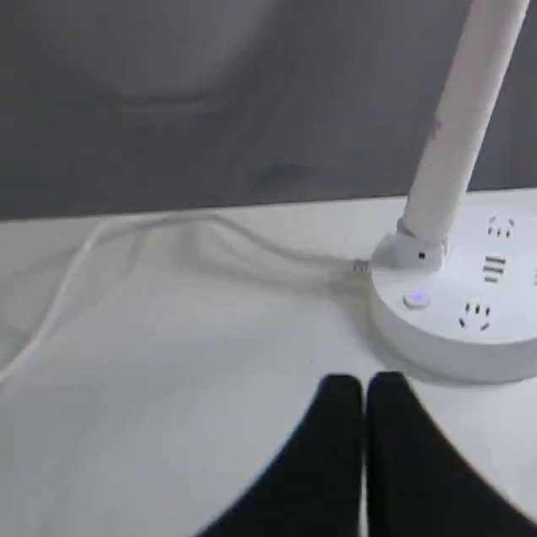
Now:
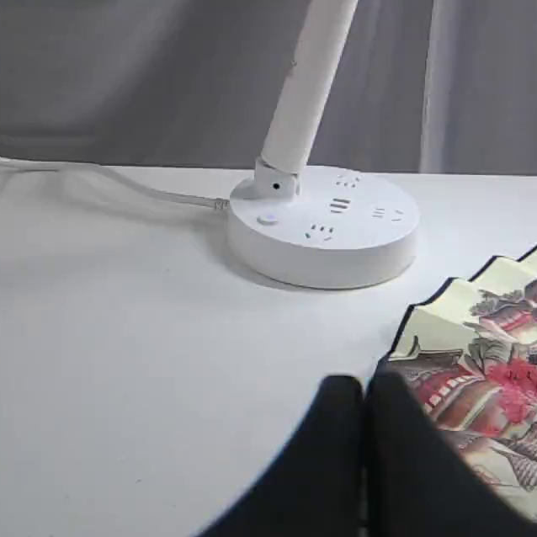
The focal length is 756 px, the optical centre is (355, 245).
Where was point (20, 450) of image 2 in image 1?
out of view
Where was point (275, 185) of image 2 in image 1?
[420, 255]
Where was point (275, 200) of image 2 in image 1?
[421, 271]
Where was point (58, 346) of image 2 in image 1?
[204, 486]
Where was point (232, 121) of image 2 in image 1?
[358, 78]
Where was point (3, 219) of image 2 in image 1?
[138, 296]
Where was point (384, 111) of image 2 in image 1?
[524, 54]
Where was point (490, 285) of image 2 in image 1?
out of view
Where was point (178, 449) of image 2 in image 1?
out of view
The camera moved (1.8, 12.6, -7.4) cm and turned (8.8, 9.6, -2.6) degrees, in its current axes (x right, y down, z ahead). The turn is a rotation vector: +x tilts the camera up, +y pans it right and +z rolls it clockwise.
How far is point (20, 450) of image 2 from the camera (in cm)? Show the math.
Same point in image 1: out of view, so can't triangulate
Depth by eye ≈ 36.9 cm
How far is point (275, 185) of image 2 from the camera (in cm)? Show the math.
Same point in image 1: (420, 255)
Lens distortion: small
Without the rotation = (420, 255) rotated by (-8.8, -9.6, 2.6) degrees = (290, 373)
Shift in y = 373 − 185 = 188 px
Pixels from centre = 373 − 245 = 128 px
Depth = (focal length × move down − pixels from centre × move ahead) / shift = (756 × 12.6 − 128 × (-7.4)) / 188 = (9525.6 − (-947.2)) / 188 = 10472.8 / 188 = 55.7 cm
